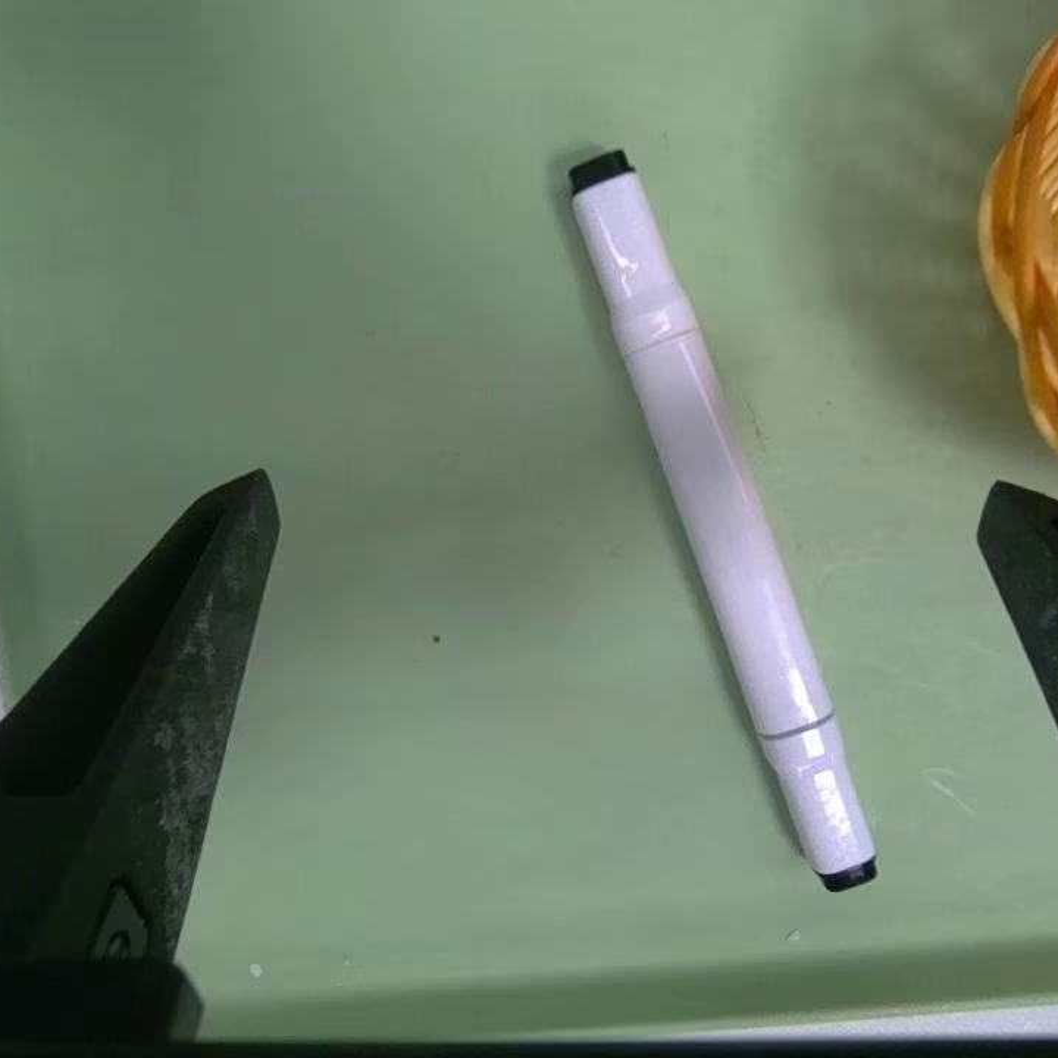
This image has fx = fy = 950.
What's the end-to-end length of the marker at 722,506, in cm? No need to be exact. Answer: 15 cm
